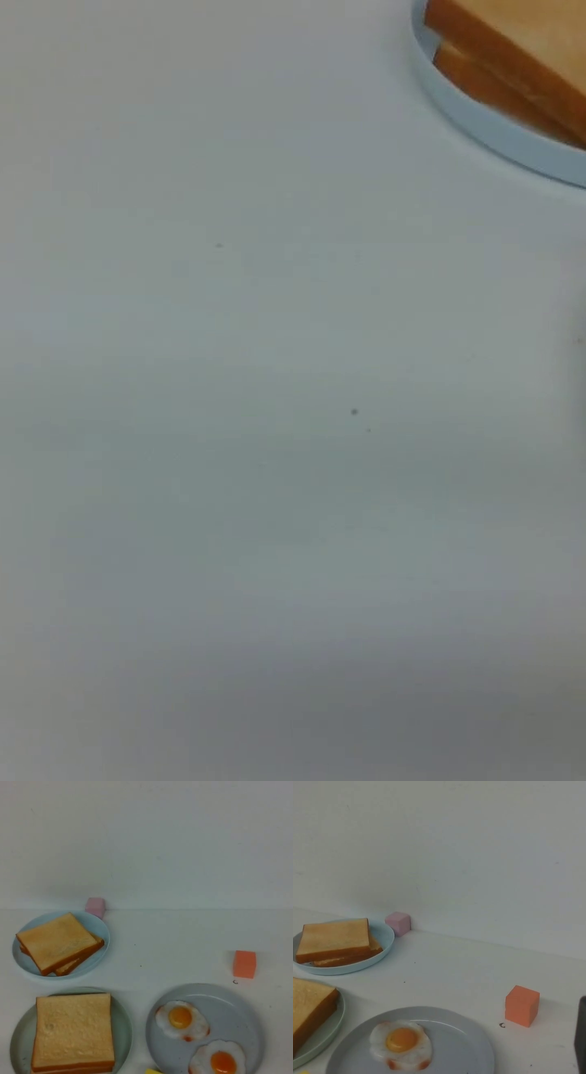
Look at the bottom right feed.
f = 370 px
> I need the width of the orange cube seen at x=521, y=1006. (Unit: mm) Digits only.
46
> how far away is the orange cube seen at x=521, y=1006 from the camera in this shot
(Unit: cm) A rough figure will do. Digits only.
48
